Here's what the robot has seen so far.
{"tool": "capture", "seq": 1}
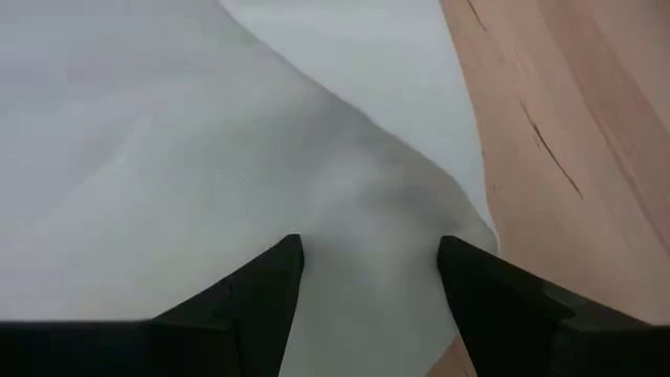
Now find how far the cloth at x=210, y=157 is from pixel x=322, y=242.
4 cm

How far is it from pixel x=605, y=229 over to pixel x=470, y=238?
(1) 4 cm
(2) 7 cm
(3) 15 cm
1

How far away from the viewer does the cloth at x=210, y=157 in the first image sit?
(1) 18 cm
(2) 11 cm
2

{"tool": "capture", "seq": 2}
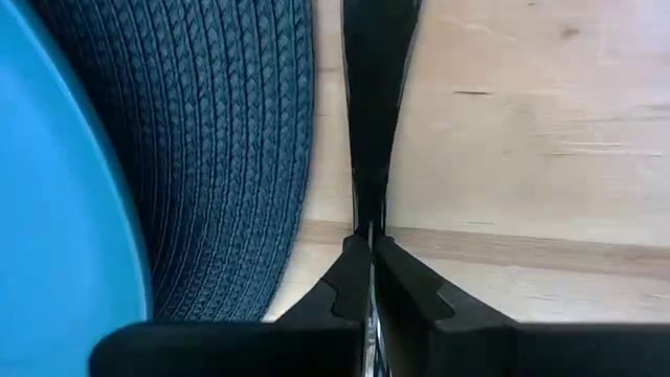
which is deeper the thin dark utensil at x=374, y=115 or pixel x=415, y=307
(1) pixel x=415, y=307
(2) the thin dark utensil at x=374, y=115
2

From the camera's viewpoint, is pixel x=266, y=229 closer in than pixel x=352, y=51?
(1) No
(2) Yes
1

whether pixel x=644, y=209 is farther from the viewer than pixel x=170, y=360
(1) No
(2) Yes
2

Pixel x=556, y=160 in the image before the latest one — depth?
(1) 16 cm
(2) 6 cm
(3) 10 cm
3

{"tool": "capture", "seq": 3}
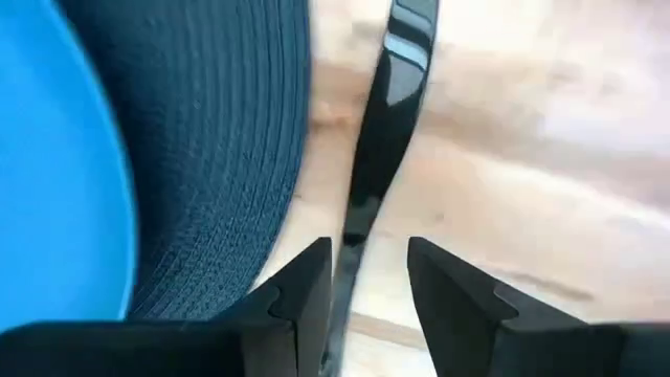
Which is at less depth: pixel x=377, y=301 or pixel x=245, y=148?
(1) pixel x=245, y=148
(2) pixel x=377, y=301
1

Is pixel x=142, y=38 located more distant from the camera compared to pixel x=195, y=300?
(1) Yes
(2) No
2

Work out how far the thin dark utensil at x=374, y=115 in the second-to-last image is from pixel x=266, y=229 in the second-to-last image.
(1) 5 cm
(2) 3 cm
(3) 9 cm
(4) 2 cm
1

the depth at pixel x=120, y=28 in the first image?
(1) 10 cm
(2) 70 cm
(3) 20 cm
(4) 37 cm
1

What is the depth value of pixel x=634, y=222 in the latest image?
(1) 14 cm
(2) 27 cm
1

